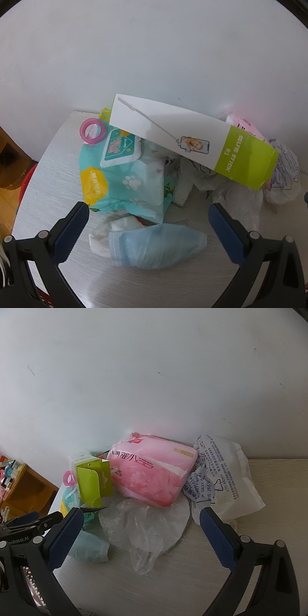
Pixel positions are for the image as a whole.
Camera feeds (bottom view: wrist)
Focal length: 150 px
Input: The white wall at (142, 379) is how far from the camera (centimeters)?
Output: The white wall at (142, 379) sits about 18.0 cm away.
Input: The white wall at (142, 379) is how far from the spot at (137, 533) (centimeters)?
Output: That's roughly 24.3 cm.
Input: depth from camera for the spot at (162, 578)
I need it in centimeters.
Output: 16.4 cm.
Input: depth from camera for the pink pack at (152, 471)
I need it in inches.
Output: It's about 8.0 in away.
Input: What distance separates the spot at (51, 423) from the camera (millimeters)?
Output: The camera is 318 mm from the spot at (51, 423).
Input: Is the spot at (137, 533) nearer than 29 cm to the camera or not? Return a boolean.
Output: true
